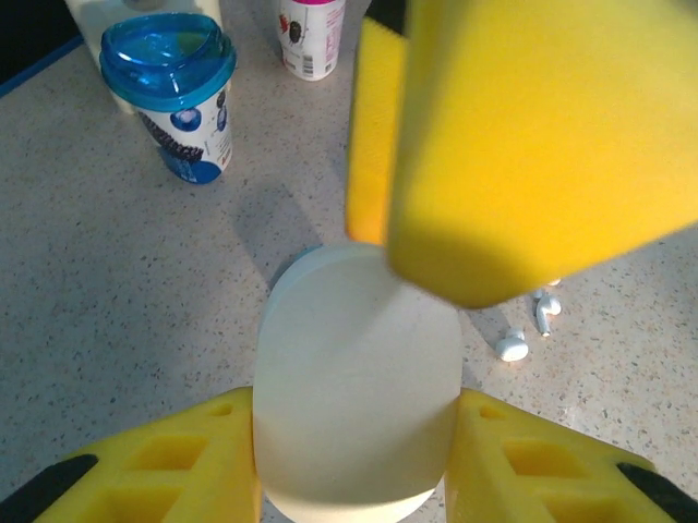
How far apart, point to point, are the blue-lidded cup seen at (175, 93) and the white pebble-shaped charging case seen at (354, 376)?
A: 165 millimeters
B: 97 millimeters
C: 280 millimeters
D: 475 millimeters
C: 280 millimeters

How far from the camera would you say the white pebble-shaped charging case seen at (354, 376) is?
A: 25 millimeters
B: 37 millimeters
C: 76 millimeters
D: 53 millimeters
C: 76 millimeters

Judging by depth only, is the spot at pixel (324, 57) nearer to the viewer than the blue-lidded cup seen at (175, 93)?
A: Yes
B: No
B: No

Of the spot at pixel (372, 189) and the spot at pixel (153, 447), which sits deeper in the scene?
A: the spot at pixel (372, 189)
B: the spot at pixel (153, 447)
A: the spot at pixel (372, 189)

